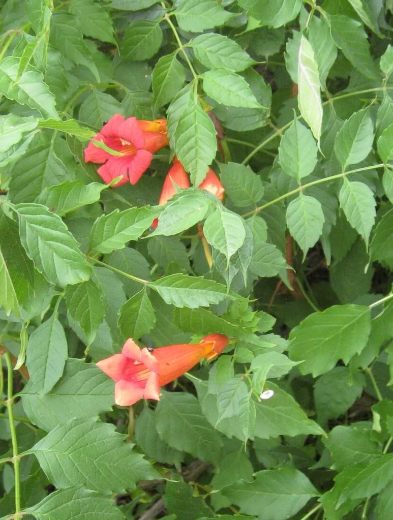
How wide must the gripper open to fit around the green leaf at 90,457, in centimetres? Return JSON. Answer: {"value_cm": 3.7}
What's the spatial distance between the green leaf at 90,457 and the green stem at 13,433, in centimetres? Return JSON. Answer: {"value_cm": 5.8}
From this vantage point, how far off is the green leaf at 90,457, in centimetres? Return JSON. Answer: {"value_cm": 45.5}
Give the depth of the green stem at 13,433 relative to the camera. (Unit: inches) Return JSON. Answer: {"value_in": 19.1}
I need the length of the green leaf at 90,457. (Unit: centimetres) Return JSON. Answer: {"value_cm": 7.2}
